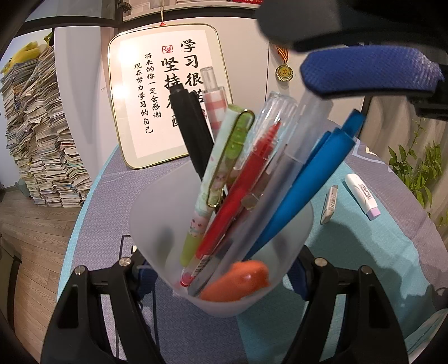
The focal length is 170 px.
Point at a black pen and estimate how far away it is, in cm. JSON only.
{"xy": [193, 134], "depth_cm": 7.6}
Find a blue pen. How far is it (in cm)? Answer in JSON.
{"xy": [311, 179], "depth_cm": 5.5}
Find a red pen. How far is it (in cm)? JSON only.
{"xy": [246, 179], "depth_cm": 6.2}
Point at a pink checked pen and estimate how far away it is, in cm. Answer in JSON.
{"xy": [216, 106], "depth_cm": 7.2}
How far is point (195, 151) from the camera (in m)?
0.08
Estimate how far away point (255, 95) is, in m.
0.54
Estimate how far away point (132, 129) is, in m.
0.22
